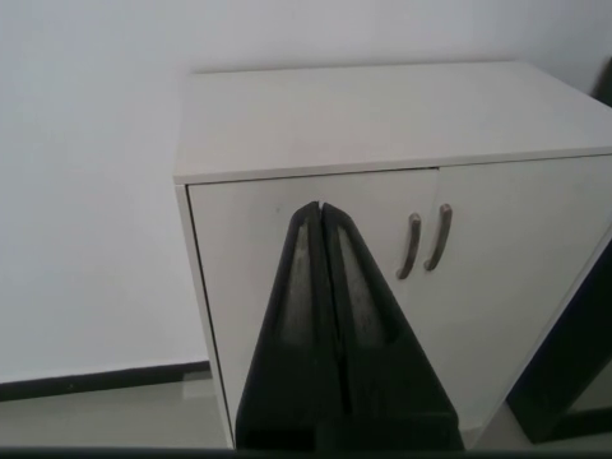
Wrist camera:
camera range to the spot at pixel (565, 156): 42.2cm
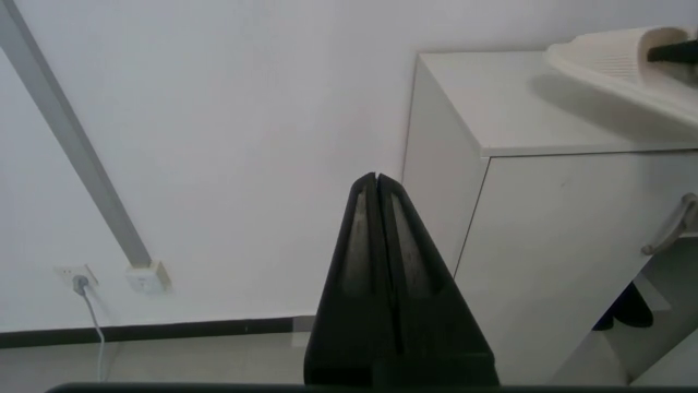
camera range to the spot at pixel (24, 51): 49.0cm
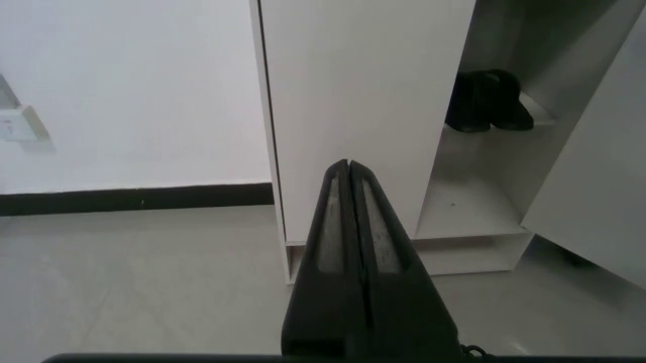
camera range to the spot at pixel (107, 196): 81.9cm
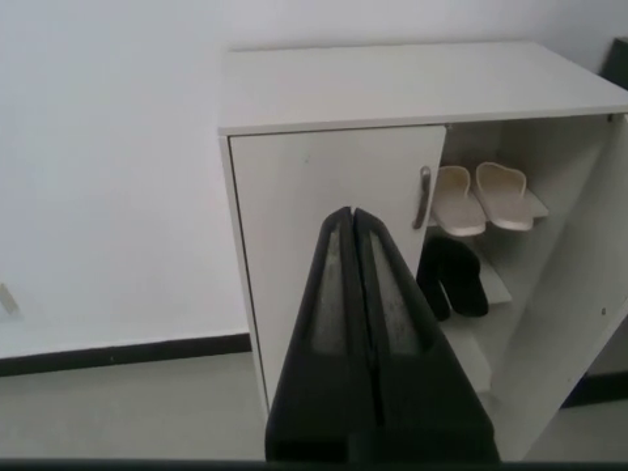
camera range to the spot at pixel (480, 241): 90.7cm
